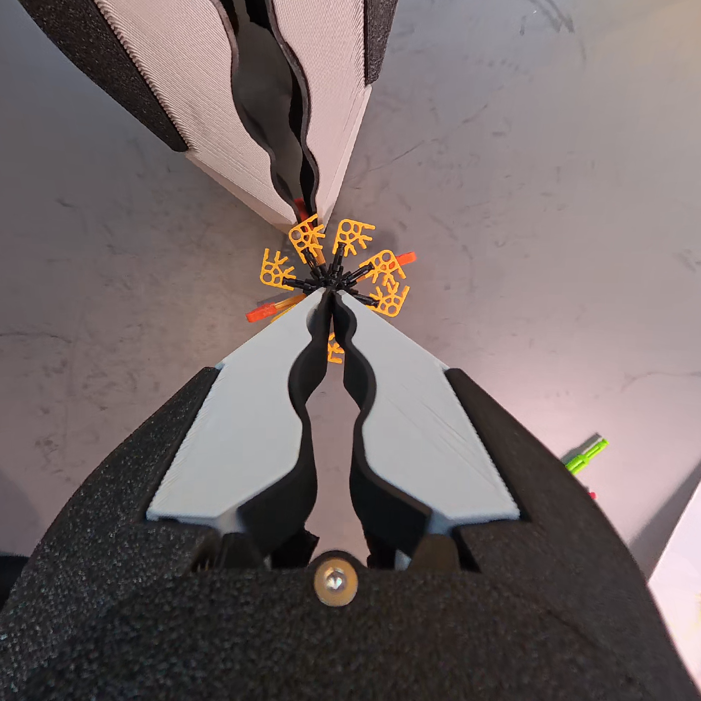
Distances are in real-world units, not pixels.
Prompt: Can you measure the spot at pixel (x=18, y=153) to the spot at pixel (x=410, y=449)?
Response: 20.8 cm

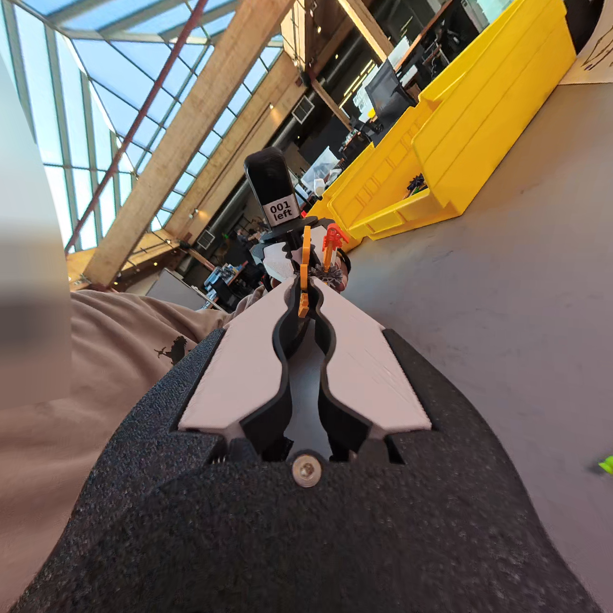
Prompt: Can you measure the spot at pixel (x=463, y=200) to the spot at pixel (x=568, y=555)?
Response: 29.6 cm

